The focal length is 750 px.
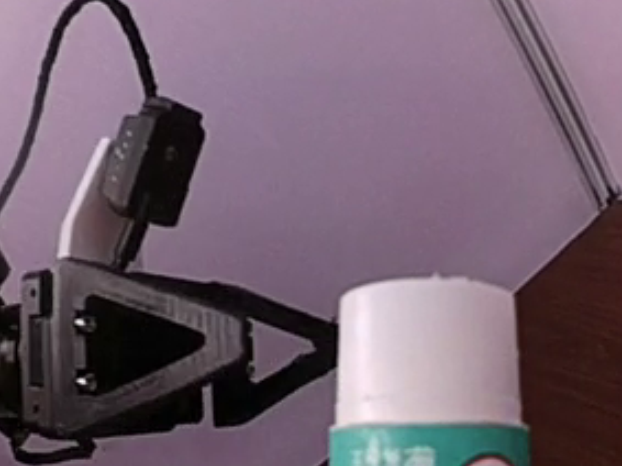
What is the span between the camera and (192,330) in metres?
0.265

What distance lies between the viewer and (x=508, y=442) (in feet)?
0.247

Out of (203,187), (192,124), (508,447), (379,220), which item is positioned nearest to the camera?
(508,447)

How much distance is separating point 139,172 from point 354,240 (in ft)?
1.745

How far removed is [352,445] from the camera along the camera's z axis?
78 millimetres

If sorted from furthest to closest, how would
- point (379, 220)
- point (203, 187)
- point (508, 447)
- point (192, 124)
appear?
point (379, 220), point (203, 187), point (192, 124), point (508, 447)

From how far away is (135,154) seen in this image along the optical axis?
0.312 meters

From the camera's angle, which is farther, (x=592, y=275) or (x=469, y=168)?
(x=469, y=168)

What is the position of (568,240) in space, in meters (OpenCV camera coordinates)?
(0.338, 0.010, 0.943)

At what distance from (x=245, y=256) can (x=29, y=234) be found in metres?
0.225

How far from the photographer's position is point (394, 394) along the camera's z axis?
7.7cm

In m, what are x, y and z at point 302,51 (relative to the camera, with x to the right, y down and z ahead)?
(-0.012, -0.194, 0.786)

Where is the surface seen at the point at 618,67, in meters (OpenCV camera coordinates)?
(0.348, -0.193, 0.788)

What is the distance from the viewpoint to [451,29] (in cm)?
85.4

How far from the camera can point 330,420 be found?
818 millimetres

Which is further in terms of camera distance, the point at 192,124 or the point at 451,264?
the point at 451,264

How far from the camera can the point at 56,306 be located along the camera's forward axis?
26.9 centimetres

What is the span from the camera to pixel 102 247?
31.9 centimetres

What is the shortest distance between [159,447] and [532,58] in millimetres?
635

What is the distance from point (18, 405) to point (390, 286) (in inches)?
11.37

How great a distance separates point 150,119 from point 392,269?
56.5 cm

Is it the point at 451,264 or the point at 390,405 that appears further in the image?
the point at 451,264

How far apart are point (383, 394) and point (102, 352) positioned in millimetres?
209
